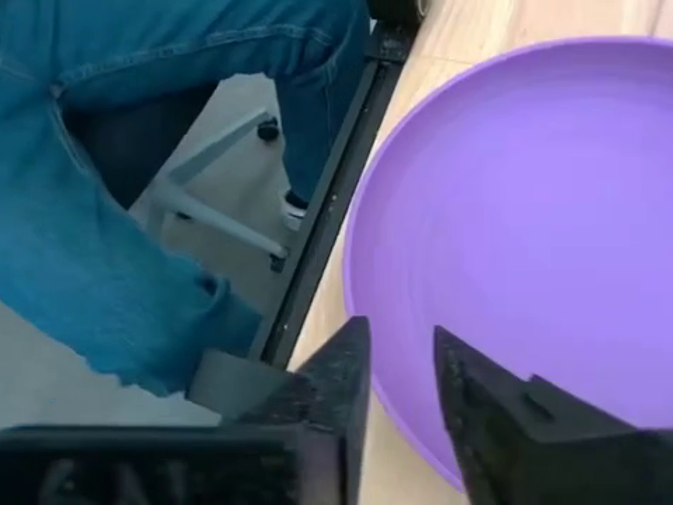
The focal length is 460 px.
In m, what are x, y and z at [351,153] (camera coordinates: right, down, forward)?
(0.008, -0.050, 0.234)

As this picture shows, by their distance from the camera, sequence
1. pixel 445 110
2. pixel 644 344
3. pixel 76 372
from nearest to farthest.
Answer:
pixel 644 344
pixel 445 110
pixel 76 372

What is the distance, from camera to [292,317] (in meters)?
0.209

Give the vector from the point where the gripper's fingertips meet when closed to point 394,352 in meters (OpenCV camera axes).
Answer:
(0.008, 0.018, 0.060)

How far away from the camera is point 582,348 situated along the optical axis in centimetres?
16.9

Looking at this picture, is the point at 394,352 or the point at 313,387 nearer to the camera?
the point at 313,387

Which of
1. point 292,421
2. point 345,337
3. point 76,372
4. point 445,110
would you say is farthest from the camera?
point 76,372

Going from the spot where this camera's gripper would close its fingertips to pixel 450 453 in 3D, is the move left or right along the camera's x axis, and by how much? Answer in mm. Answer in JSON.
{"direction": "right", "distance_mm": 25}

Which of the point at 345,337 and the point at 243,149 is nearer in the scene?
the point at 345,337

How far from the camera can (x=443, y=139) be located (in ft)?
0.635

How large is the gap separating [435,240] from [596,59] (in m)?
0.102

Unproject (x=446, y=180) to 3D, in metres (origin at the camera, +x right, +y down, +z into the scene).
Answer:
(0.047, -0.031, 0.193)

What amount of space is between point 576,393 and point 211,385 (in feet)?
0.507

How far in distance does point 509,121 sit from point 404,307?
0.093 metres

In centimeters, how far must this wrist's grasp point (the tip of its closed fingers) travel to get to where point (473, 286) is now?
8.5

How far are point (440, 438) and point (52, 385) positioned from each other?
0.945 m

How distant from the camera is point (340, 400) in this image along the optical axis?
6.7 centimetres

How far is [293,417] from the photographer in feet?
0.203

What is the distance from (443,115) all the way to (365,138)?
5.3cm

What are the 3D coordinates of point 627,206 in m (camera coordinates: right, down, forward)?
(0.119, -0.019, 0.183)

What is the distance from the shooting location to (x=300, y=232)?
0.223 m

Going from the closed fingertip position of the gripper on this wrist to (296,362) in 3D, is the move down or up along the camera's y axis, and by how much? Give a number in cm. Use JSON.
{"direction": "down", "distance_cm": 2.9}

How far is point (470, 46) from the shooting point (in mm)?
239

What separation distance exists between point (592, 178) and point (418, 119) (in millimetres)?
78

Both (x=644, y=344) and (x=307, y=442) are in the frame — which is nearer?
(x=307, y=442)

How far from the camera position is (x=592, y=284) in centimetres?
17.6

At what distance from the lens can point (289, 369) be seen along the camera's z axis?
0.201 metres
